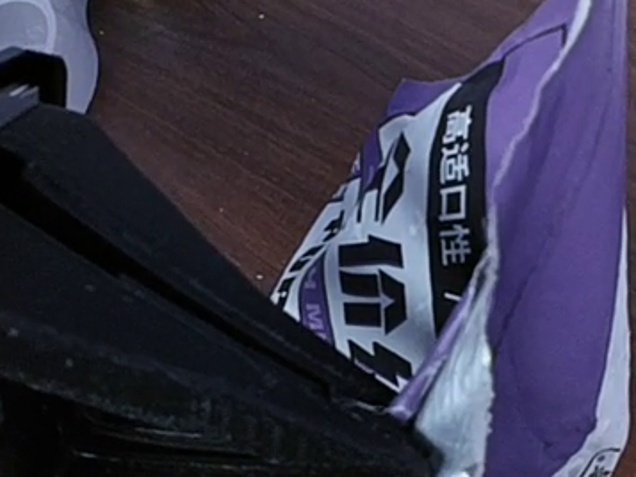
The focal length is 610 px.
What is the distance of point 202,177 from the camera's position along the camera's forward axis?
41.7 centimetres

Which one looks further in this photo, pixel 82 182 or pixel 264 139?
pixel 264 139

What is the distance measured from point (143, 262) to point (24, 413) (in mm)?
28

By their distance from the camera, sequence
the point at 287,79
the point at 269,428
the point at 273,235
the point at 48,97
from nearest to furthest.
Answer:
the point at 269,428
the point at 48,97
the point at 273,235
the point at 287,79

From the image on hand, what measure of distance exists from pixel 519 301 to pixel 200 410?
5.6cm

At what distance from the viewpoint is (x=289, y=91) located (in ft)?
1.408

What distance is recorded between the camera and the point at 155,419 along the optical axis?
0.071 metres

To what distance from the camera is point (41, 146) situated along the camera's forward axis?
83 mm

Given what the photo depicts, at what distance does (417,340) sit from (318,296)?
39 millimetres

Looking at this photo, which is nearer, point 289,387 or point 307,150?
point 289,387

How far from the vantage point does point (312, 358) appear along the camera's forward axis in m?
0.083

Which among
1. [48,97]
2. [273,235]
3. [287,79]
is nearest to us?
[48,97]

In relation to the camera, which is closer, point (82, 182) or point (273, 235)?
point (82, 182)

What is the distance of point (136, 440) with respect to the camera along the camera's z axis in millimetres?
91

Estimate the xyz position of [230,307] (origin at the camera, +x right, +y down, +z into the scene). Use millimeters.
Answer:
(-12, 9, 82)

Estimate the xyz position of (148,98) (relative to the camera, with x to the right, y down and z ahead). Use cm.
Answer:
(-13.2, -10.6, 44.8)

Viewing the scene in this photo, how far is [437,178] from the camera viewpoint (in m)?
0.131

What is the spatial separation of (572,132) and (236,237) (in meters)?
0.318

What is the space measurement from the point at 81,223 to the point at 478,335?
0.057 meters

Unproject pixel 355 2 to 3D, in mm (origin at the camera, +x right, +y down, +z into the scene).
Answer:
(27, -184, 448)

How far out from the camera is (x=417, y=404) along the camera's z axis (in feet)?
0.280

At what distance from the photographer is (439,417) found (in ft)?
0.275

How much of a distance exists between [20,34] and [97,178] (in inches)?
18.64
